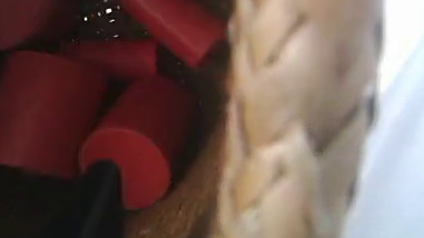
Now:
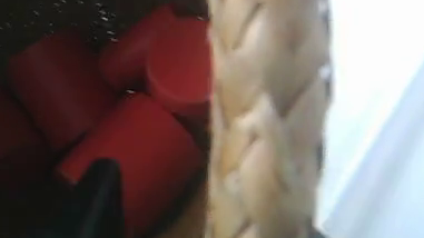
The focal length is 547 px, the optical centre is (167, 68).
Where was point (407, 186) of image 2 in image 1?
out of view
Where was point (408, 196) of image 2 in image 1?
out of view
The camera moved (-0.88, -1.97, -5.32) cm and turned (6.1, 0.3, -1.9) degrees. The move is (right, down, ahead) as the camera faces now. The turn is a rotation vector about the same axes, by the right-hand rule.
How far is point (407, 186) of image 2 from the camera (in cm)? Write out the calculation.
Same point in image 1: out of view, so can't triangulate
Depth ≈ 38.3 cm
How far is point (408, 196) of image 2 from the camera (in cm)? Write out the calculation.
Same point in image 1: out of view, so can't triangulate
Depth ≈ 38.0 cm
